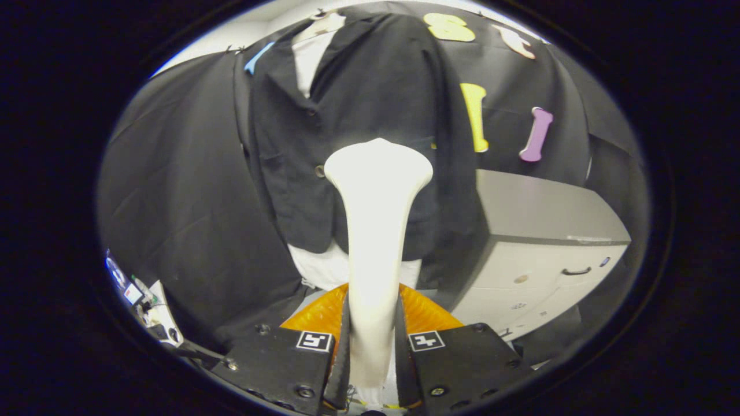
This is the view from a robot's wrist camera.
Would you say the black buttoned jacket seen at (358, 115) sits under 130 millimeters away from the camera? True or false? false
Would you say point (265, 287) sits under 480 millimeters away from the camera? True or false? false
Would you say point (496, 249) sits under 500 millimeters away from the camera? True or false? true
Would you say point (530, 219) sits under 200 millimeters away from the camera? True or false? false
Would you say point (358, 132) sits under 200 millimeters away from the camera? True or false? false
Would you say point (341, 334) sits under 40 millimeters away from the camera? True or false? false
